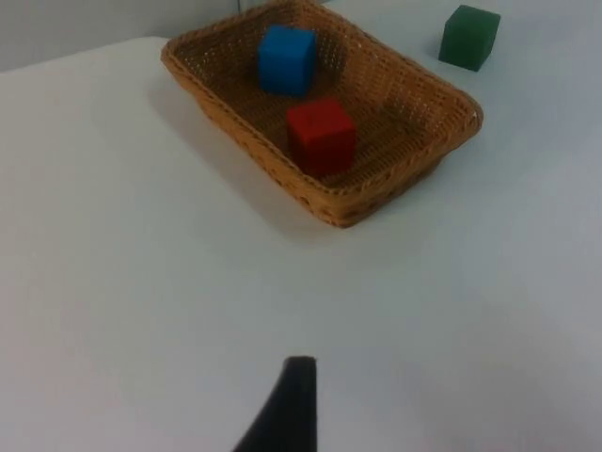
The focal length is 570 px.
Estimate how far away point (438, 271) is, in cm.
49.0
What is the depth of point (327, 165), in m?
0.537
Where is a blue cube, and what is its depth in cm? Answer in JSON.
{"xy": [287, 58], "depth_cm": 59.0}
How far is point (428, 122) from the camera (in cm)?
56.7
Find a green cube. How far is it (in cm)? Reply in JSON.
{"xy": [469, 36], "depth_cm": 65.0}
